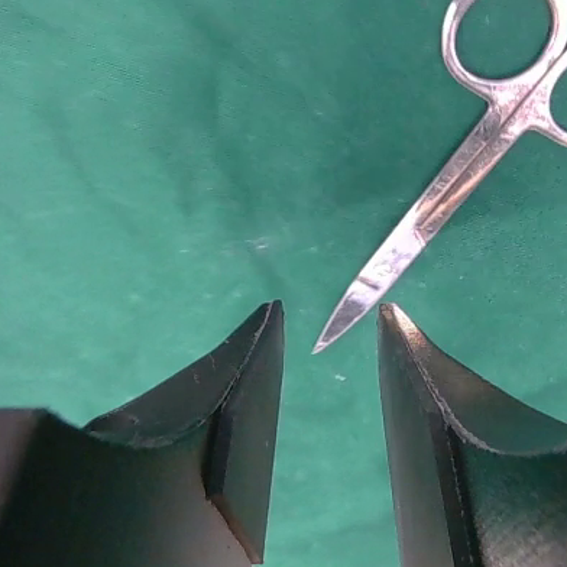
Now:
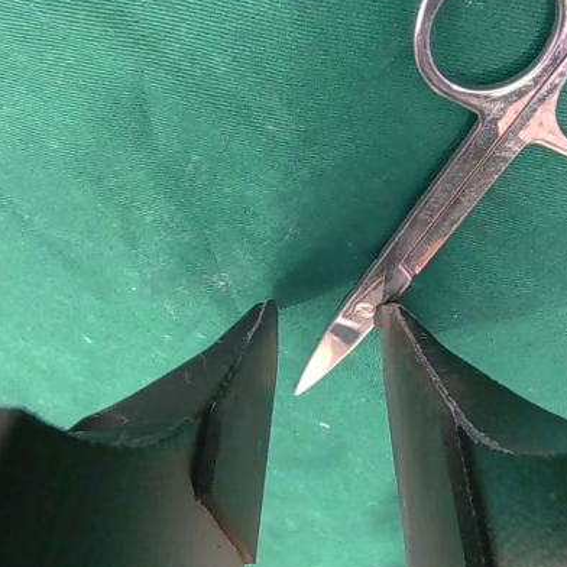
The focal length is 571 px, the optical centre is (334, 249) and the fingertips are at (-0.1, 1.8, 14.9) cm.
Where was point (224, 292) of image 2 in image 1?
[263, 255]
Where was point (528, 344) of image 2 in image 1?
[520, 305]
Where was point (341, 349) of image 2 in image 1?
[358, 311]
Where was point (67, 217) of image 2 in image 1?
[133, 186]
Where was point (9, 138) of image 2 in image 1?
[93, 116]
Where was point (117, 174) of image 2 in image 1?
[182, 150]
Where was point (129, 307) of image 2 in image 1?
[176, 267]
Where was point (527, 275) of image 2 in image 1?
[521, 243]
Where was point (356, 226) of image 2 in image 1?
[381, 198]
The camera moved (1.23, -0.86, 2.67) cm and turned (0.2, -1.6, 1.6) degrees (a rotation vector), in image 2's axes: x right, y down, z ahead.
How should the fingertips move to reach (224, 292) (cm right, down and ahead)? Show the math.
Match in image 1: (263, 255)
Lens distortion: small
Without the rotation = (263, 255) rotated by (-0.2, 1.6, -1.6) degrees = (279, 259)
Parallax in x = 279 − 224 = 55 px
Pixels from centre = 279 − 334 = -55 px
Depth = (focal length × move right − pixels from centre × move ahead) ÷ parallax = (571 × 1.23 − (-55) × 2.67) ÷ 55 = (702.33 − (-146.85)) ÷ 55 = 849.18 ÷ 55 = 15.4 cm
Right of the camera = (x − centre x) × depth ÷ focal length = (224 − 334) × 15.4 ÷ 571 = -3.0 cm
Down from the camera = (y − centre y) × depth ÷ focal length = (292 − 249) × 15.4 ÷ 571 = 1.2 cm
From the fingertips = (right, down, depth) − fingertips = (-3.0, 1.2, 15.4) − (-0.1, 1.8, 14.9) = (-2.9, -0.6, 0.5) cm
Would the fingertips close on that exact spot? maybe
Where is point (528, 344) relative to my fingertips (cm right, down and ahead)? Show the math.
Match in image 1: (520, 305)
Lens distortion: small
Without the rotation = (520, 305) rotated by (-0.2, 1.6, -1.6) degrees = (539, 302)
Parallax in y = 302 − 344 = -42 px
Pixels from centre = 302 − 249 = 53 px
Depth = (focal length × move down − pixels from centre × move ahead) ÷ parallax = (571 × (-0.86) − 53 × 2.67) ÷ (-42) = (-491.06 − 141.51) ÷ (-42) = -632.57 ÷ (-42) = 15.1 cm
Right of the camera = (x − centre x) × depth ÷ focal length = (528 − 334) × 15.1 ÷ 571 = 5.1 cm
Down from the camera = (y − centre y) × depth ÷ focal length = (344 − 249) × 15.1 ÷ 571 = 2.5 cm
From the fingertips = (right, down, depth) − fingertips = (5.1, 2.5, 15.1) − (-0.1, 1.8, 14.9) = (5.2, 0.7, 0.2) cm
Would the fingertips close on that exact spot? no
